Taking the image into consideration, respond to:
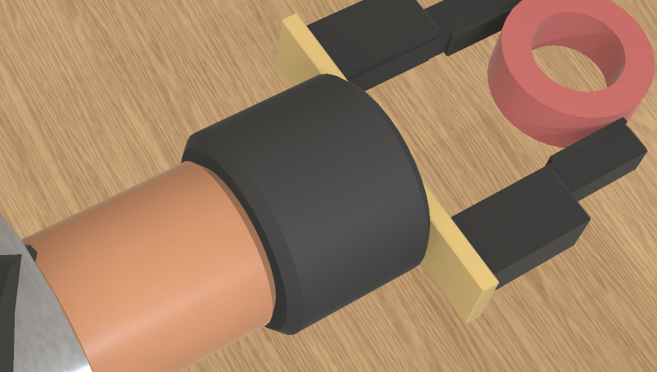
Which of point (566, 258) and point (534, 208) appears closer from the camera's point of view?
point (534, 208)

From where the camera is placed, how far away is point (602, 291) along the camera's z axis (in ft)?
5.007

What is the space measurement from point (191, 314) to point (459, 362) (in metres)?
1.148

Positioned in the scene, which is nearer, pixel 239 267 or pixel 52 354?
pixel 52 354

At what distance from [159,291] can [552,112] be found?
145 millimetres

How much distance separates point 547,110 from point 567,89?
1.0cm

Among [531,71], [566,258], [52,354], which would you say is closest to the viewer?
[52,354]

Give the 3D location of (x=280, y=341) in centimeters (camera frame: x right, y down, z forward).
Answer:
(-5.4, 17.5, 149.3)

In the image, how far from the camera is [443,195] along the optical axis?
158.2 centimetres

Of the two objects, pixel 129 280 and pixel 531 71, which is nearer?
pixel 129 280

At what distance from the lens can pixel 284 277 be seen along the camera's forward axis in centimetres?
37.1

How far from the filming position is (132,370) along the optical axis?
1.178 feet

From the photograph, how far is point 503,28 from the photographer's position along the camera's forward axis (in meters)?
0.437

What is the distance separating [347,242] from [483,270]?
0.043 metres

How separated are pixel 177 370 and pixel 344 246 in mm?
59

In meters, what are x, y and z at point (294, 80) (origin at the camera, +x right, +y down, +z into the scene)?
(-0.011, -0.034, 0.435)

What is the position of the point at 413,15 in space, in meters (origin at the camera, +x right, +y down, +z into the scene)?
(0.028, -0.056, 0.435)

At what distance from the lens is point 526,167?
1601mm

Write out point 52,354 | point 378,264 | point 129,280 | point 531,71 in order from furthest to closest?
point 531,71 > point 378,264 > point 129,280 > point 52,354

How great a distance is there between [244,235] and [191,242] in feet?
0.049

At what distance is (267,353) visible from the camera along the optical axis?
4.878 feet

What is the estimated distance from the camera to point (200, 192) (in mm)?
371

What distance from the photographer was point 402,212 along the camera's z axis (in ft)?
1.254
